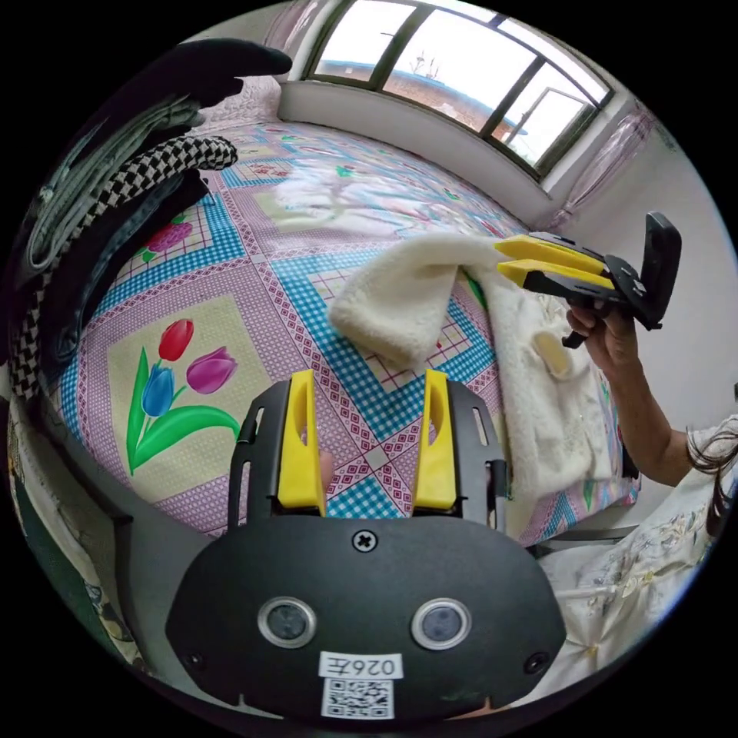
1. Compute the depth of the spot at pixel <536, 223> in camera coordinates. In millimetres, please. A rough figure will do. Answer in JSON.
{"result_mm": 1393}
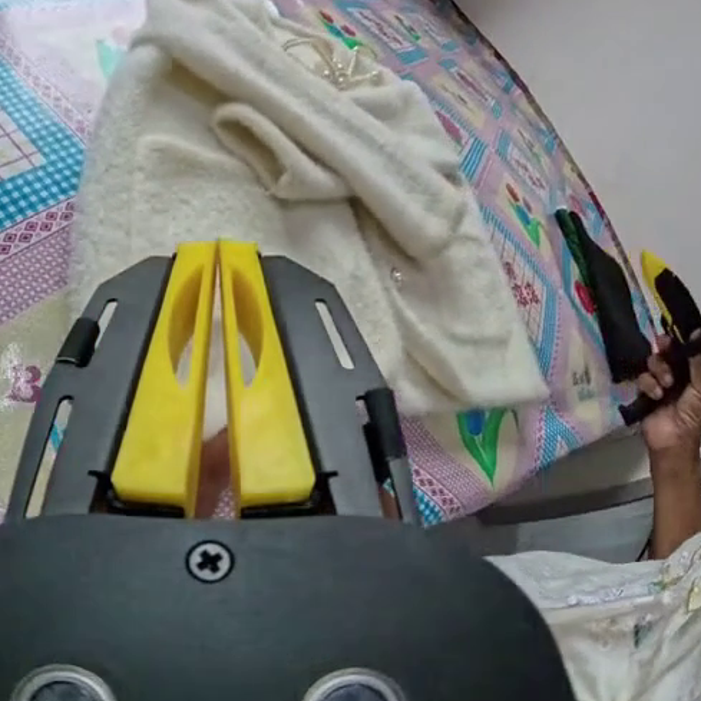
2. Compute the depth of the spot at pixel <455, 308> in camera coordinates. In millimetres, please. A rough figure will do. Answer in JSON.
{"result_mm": 508}
